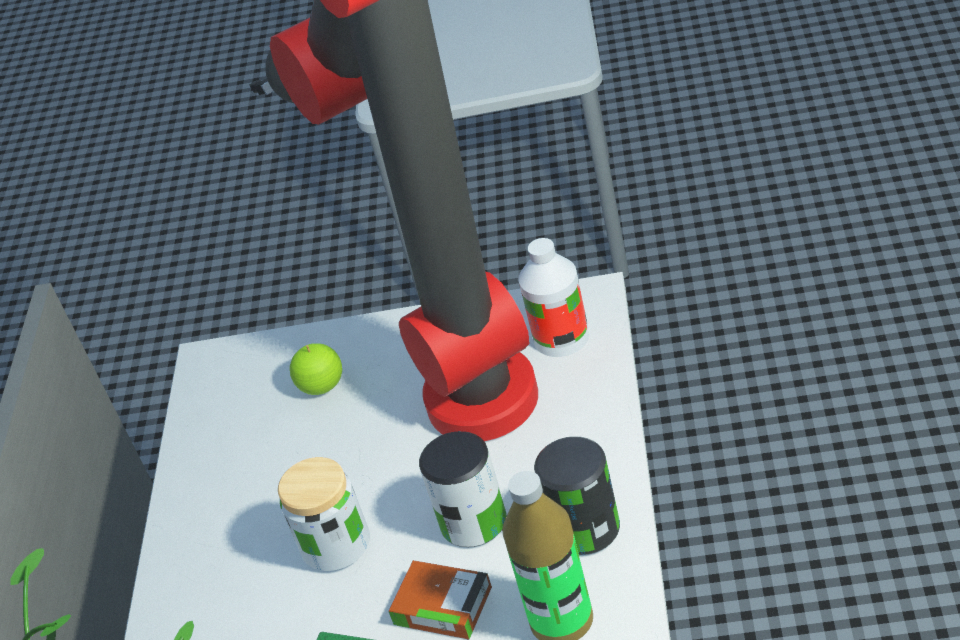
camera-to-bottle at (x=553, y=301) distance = 1.81 metres
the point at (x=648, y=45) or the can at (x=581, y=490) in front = the can at (x=581, y=490)
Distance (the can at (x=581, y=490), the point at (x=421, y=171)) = 0.35 metres
